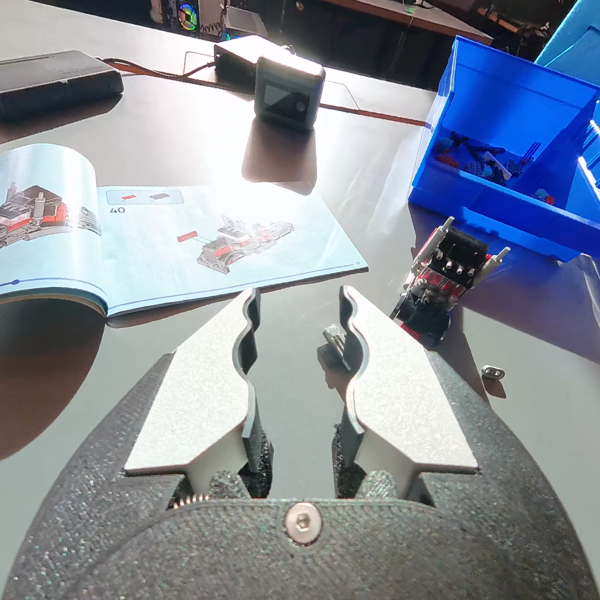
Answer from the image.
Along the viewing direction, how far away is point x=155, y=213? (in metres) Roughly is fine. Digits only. 0.24
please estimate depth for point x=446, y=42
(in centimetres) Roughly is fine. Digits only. 202
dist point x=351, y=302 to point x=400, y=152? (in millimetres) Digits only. 378
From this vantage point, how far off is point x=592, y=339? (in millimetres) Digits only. 264
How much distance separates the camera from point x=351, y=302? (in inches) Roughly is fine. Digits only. 5
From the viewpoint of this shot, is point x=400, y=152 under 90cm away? yep
